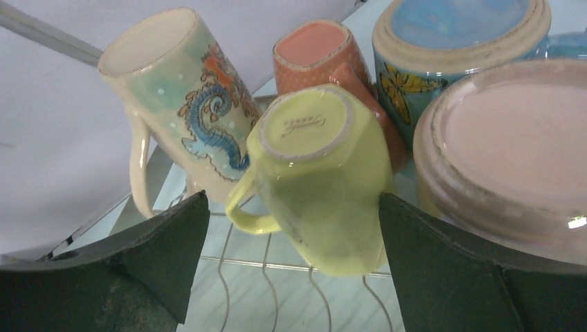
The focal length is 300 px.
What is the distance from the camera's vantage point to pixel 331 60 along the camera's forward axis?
18.1 cm

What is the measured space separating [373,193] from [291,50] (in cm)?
11.4

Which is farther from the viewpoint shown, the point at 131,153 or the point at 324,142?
the point at 131,153

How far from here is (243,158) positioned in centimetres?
23.9

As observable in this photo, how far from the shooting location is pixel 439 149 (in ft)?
0.361

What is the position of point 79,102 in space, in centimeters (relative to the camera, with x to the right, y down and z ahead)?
(-27.0, -7.9, 36.9)

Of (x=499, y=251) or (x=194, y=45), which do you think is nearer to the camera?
(x=499, y=251)

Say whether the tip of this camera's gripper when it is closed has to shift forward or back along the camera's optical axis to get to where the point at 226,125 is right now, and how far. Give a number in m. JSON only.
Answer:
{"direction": "forward", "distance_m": 0.066}

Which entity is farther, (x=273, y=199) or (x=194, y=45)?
(x=194, y=45)

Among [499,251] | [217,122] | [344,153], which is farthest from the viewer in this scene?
[217,122]

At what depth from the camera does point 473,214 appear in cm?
9.9

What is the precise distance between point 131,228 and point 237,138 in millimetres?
135

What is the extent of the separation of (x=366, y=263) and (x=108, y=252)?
5.73 inches

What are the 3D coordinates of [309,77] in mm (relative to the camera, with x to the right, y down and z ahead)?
(8, -55, 184)

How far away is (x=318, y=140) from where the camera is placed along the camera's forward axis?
0.136 metres

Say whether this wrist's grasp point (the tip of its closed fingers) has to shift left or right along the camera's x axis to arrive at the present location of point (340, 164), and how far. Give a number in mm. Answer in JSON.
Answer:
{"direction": "right", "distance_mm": 20}

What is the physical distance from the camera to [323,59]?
7.16 inches

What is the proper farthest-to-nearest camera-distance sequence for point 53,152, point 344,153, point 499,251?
point 53,152
point 344,153
point 499,251

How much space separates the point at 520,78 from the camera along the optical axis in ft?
0.383

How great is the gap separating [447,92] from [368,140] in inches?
1.51

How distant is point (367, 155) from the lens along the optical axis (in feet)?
0.438

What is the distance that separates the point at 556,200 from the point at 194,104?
0.609 ft

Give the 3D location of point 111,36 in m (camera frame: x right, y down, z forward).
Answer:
(-0.222, -0.156, 0.355)

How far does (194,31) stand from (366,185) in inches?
5.55

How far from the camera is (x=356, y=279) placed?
0.205m

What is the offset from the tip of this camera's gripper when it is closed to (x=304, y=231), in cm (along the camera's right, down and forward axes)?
(0.6, 1.7, 0.4)

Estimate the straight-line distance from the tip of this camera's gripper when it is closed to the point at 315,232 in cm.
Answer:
2.0
